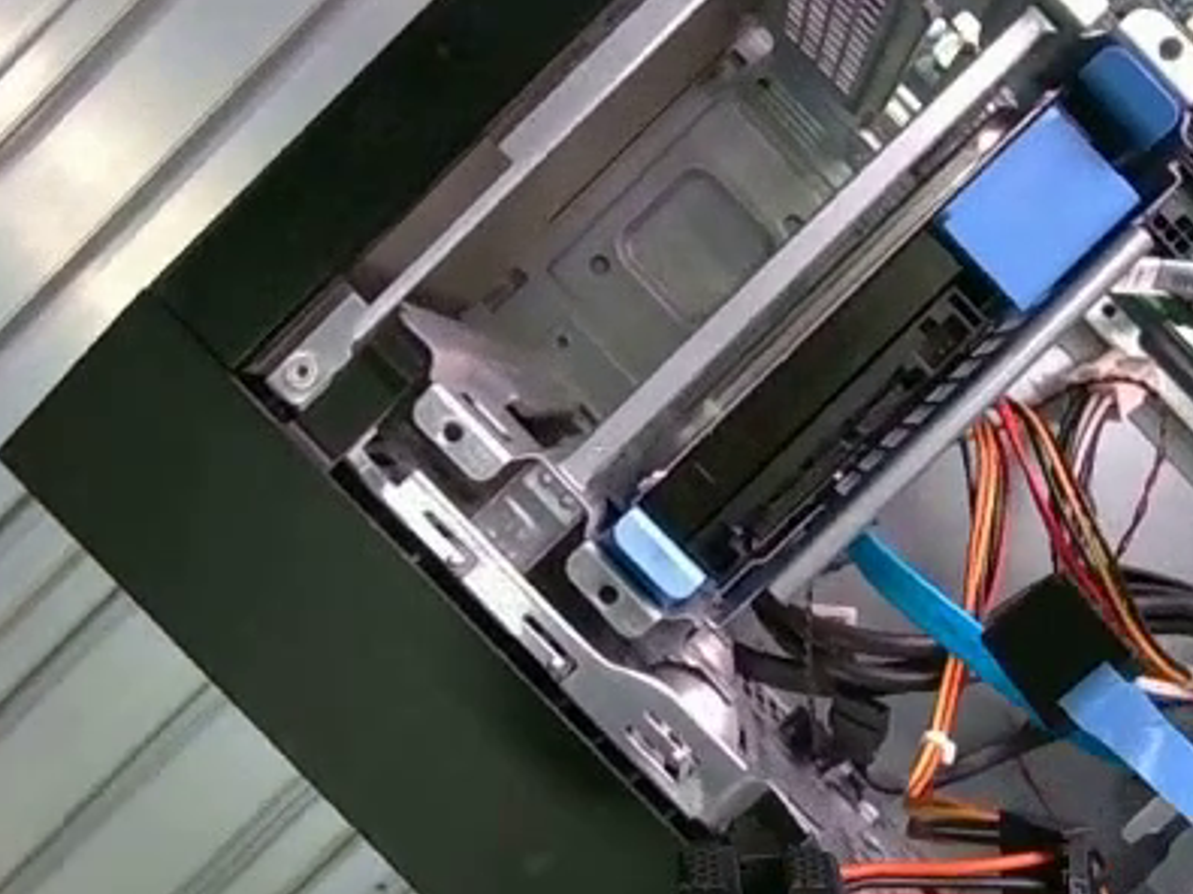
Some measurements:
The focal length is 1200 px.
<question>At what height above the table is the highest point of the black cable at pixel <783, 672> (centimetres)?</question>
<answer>Its top is 7.0 centimetres up.</answer>
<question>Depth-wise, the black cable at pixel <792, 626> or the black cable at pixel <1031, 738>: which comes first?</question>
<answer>The black cable at pixel <792, 626>, I think.</answer>
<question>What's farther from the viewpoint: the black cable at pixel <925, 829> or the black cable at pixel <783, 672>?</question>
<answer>The black cable at pixel <783, 672> is the farther one.</answer>
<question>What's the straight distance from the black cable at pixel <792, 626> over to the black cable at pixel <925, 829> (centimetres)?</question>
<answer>Looks like 10.5 centimetres.</answer>
